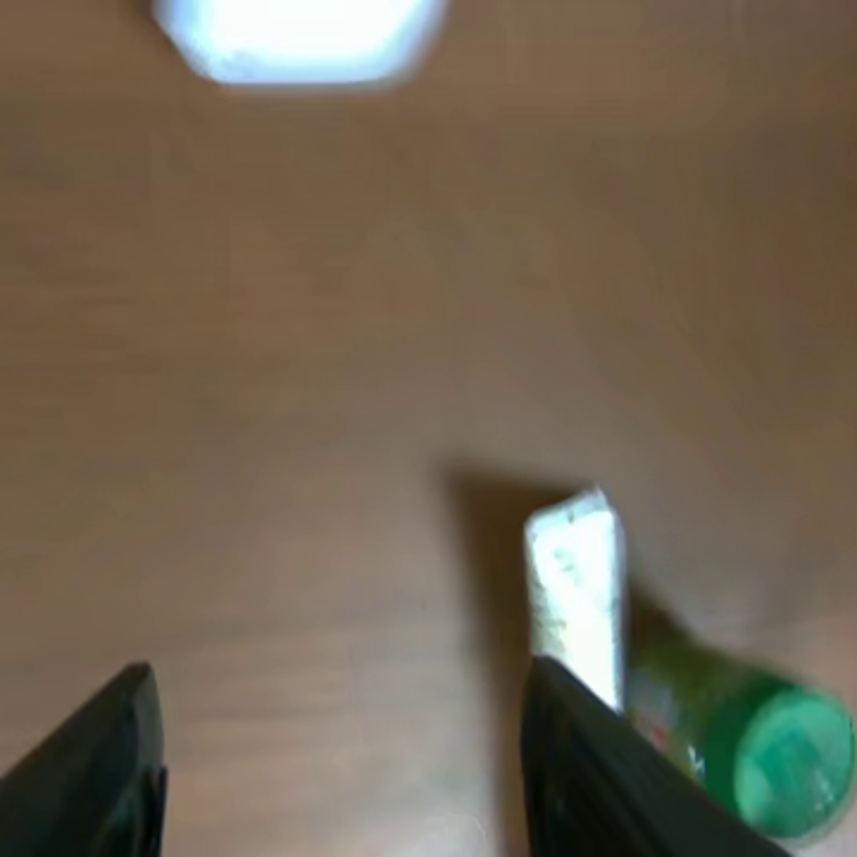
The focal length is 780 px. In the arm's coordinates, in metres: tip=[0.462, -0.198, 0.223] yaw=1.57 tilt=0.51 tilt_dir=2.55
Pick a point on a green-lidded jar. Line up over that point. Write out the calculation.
Green-lidded jar: pixel (755, 734)
Where the gripper would land: (178, 491)
Error right in the image ≈ 0.220 m
Error up in the image ≈ -0.095 m
Image right, in the arm's axes = (cos(yaw), sin(yaw)) = (cos(1.57), sin(1.57)) = (0.001, 1.000)
Image up, in the arm's axes = (-sin(yaw), cos(yaw)) = (-1.000, 0.001)
Move = error right * image right + error up * image up = 0.220 * (0.001, 1.000) + (-0.095) * (-1.000, 0.001) = (0.095, 0.220) m
Goal = tip + move = (0.462, -0.198) + (0.095, 0.220) = (0.557, 0.022) m
Length of the move = sqrt(0.095^2 + 0.220^2) = 0.240 m
Lined up to begin with (within 0.02 m)? 0.240 >= 0.02, so no
